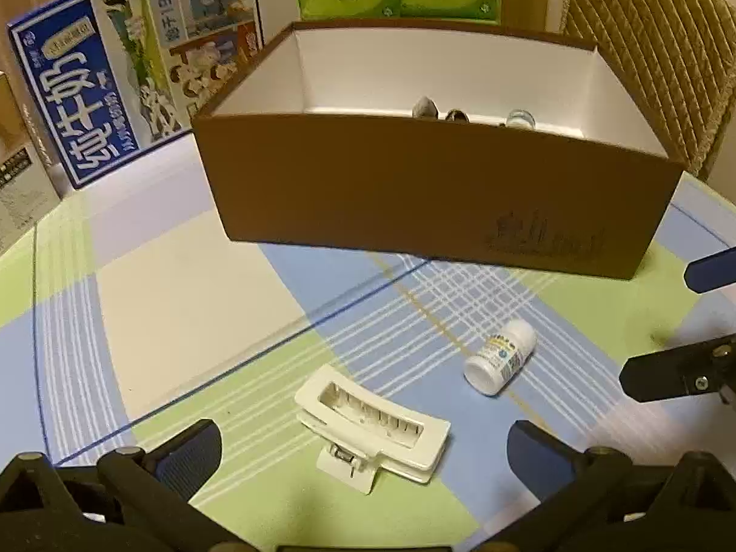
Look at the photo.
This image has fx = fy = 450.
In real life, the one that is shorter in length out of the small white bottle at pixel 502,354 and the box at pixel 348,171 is the small white bottle.
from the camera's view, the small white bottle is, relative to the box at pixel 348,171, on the right.
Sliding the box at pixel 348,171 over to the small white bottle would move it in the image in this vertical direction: down.
